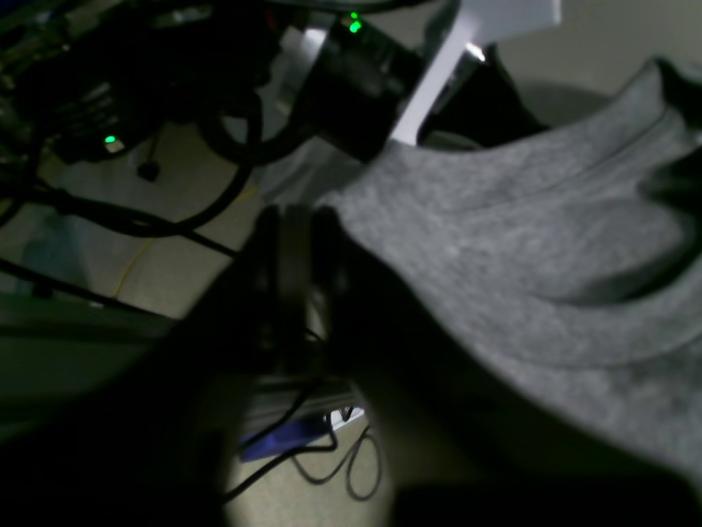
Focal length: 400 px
1. how far is it pixel (330, 501) to pixel (691, 31)
(Unit: metres) Leave out the unit.
1.073
2. is pixel (613, 46) more distant from the lens than pixel (341, 484)
(yes/no)
No.
3. In this picture, how far from the camera is pixel (691, 31)? (Unit: metres) Leave out the unit.
0.254
4. distance camera pixel (594, 37)
(Unit: metres) Leave out the unit.
0.271
5. Compared with pixel (330, 501), is pixel (148, 263) farther from the camera? (yes/no)
Yes.
6. Where along the depth axis is pixel (537, 103), counting from the camera? (Unit: metres) Leave out the unit.
0.275
7. What's the straight distance from pixel (594, 37) over to pixel (341, 484)? (Unit: metres) Leave out the unit.
1.024
8. How much is the distance from pixel (148, 263) to pixel (613, 46)? (Unit: metres) Leave out the unit.
1.505
